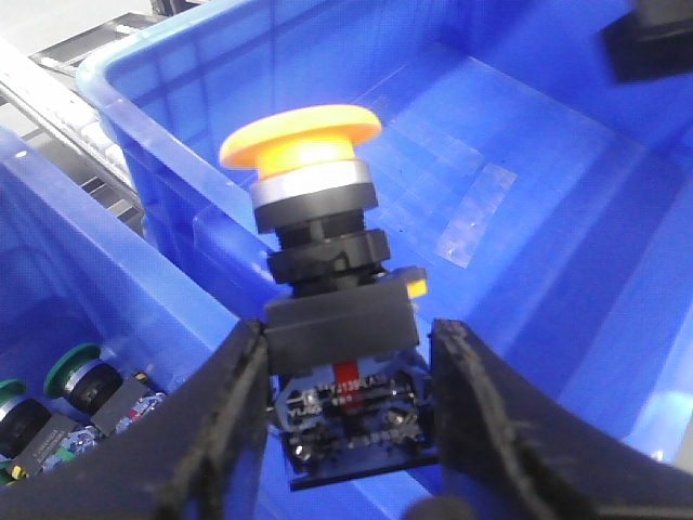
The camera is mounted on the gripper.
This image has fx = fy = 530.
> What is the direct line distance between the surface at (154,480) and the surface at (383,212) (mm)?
409
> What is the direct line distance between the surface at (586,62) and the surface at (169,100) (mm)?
409
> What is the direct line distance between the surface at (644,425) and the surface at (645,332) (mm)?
100
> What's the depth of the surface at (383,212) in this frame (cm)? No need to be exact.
46
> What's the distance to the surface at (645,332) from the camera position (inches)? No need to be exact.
11
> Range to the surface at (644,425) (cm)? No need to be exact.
20
